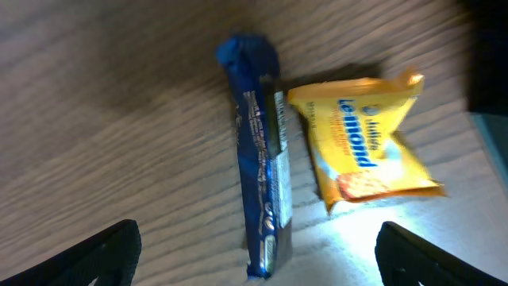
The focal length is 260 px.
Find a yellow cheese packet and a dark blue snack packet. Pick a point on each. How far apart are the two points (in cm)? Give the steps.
Yellow cheese packet: at (369, 167), depth ≈ 13.1 cm
Dark blue snack packet: at (248, 56), depth ≈ 12.4 cm
Offset across the image ≈ 8.2 cm
Depth offset = 13.1 - 12.4 = 0.7 cm
Total distance = √(offset across the image² + depth offset²) = √(8.2² + 0.7²) = 8.2 cm
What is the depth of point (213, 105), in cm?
15.7
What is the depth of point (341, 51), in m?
0.146
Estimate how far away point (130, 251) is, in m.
0.089
